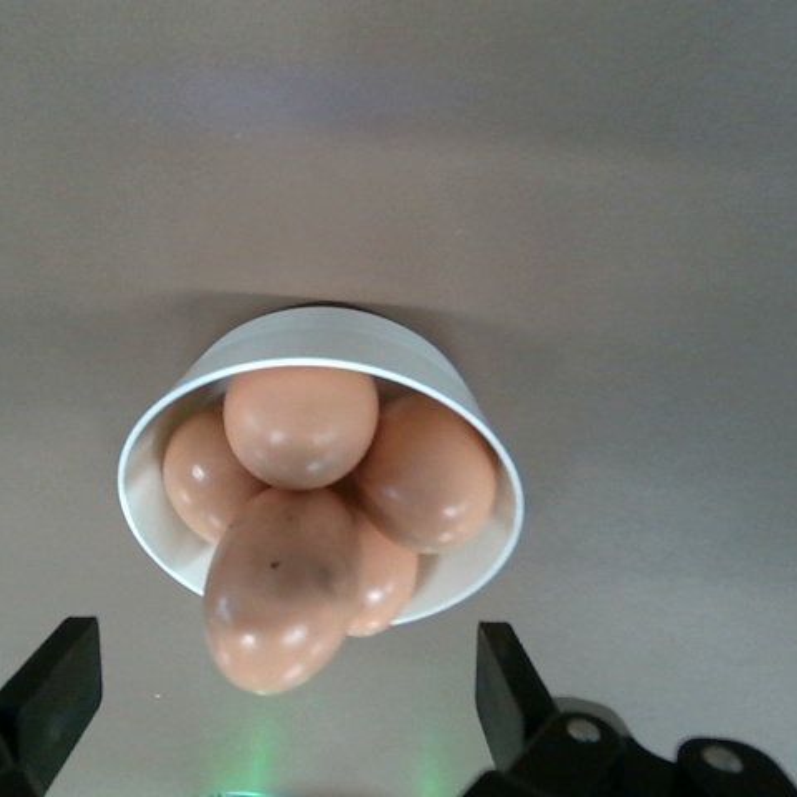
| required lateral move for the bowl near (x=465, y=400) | right |
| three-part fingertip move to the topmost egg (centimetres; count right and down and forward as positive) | [-0.2, -1.6, -0.7] |
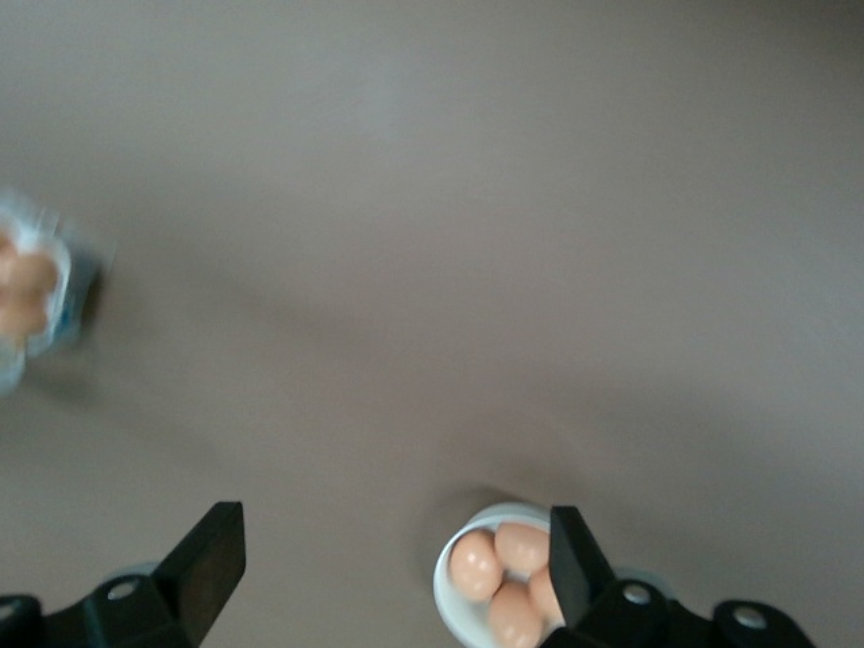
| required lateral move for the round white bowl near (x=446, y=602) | right |
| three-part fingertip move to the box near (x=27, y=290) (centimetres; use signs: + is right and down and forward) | [-32.1, -5.8, 27.2] |
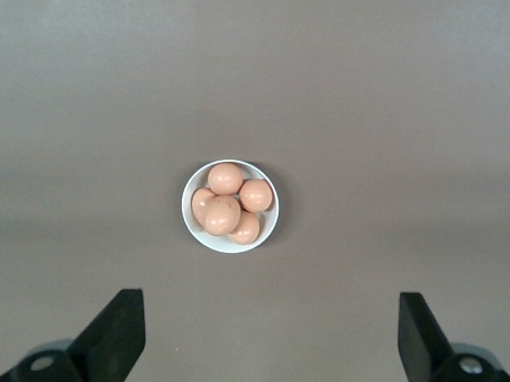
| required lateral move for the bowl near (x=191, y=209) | left |
